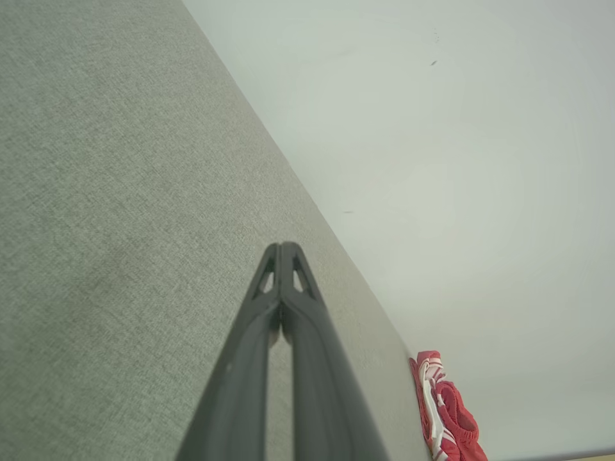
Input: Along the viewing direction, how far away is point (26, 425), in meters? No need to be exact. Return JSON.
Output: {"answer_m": 0.11}
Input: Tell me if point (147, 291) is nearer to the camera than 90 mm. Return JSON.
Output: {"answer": false}
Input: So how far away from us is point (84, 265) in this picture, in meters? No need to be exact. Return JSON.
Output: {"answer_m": 0.15}
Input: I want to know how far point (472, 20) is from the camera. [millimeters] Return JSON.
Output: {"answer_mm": 522}
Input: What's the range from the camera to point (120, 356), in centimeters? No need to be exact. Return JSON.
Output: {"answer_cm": 15}
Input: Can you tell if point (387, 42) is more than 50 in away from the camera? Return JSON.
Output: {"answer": false}
